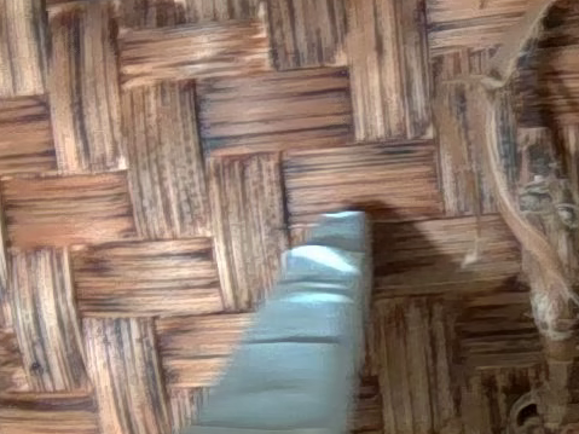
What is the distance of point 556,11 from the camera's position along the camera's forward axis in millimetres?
125

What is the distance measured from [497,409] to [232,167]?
0.209 feet

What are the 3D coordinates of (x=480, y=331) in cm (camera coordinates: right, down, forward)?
(3.4, 2.0, 13.5)

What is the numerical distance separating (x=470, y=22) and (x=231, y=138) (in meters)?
0.045

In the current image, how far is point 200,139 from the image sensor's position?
0.142 metres

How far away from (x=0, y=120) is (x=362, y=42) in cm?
6.5

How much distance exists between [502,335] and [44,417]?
0.290 ft

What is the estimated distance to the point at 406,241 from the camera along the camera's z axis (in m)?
0.135

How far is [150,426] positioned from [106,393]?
0.033 ft

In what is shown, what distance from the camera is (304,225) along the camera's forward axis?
13.9 centimetres

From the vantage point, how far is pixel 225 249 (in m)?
0.144

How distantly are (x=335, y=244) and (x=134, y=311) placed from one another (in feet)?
0.136

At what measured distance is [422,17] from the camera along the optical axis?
0.130m

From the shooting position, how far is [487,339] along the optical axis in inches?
5.31

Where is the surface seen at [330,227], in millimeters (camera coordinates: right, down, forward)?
(7, 2, 136)

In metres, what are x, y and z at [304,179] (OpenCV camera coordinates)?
(0.003, -0.006, 0.138)

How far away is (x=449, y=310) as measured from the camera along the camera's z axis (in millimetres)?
135

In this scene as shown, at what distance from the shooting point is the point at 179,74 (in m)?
0.141
